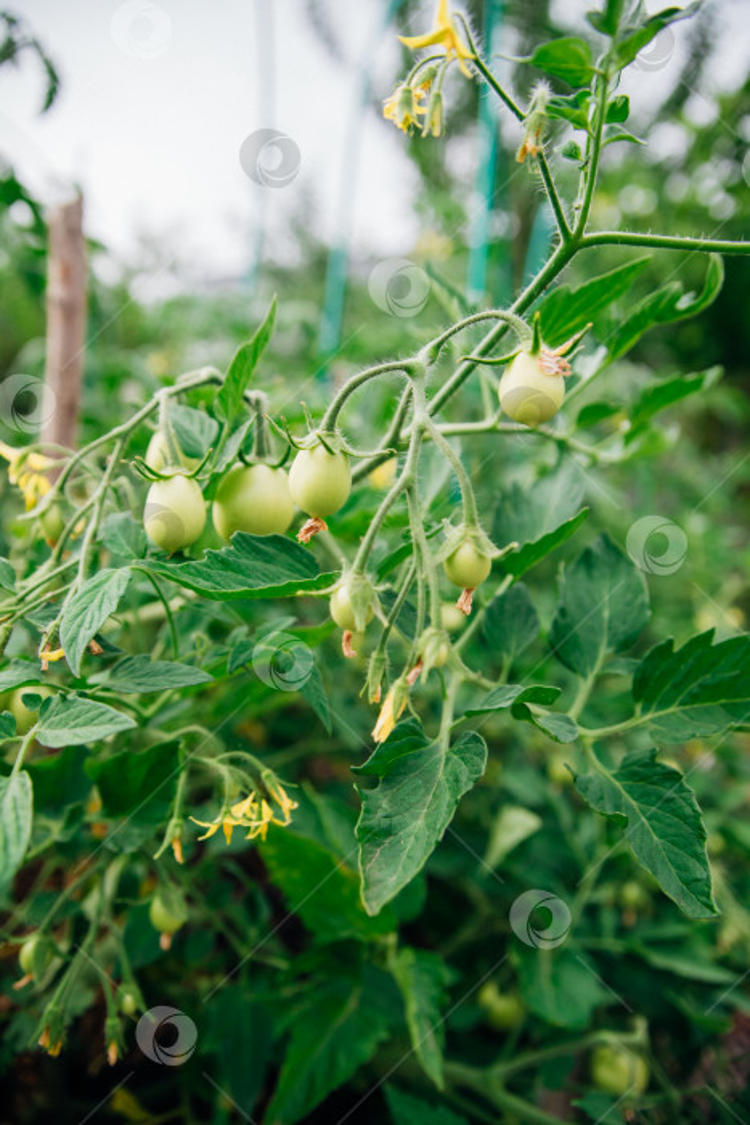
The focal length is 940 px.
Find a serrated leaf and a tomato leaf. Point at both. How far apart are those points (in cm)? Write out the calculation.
Serrated leaf: pixel (249, 569), depth: about 35.7 cm
Tomato leaf: pixel (410, 805), depth: about 33.3 cm
Difference in the image plane: about 10.3 cm
Depth difference = 35.7 - 33.3 = 2.4 cm
Straight-line distance = sqrt(difference in the image plane^2 + depth difference^2) = sqrt(10.3^2 + 2.4^2) = 10.6 cm
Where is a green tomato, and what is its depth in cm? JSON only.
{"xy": [174, 513], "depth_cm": 37.1}
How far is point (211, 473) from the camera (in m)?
0.379
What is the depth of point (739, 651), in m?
0.378
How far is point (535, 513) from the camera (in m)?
0.460
